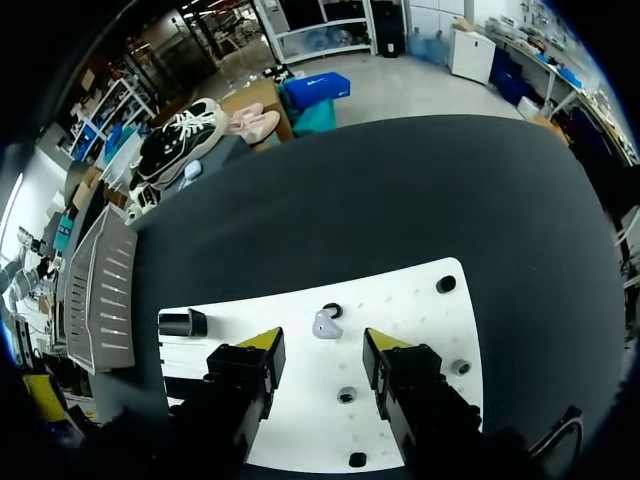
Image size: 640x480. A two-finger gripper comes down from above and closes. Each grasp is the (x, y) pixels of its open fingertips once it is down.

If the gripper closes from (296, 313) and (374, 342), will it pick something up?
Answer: Yes

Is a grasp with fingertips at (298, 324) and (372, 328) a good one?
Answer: Yes

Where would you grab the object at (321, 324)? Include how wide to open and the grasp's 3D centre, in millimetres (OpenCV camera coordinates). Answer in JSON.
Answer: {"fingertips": [[297, 329], [372, 320]], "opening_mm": 50, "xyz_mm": [6, 49, 132]}

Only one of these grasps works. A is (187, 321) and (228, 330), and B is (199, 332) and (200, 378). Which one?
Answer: A

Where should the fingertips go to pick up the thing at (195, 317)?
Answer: [[204, 348], [207, 300]]

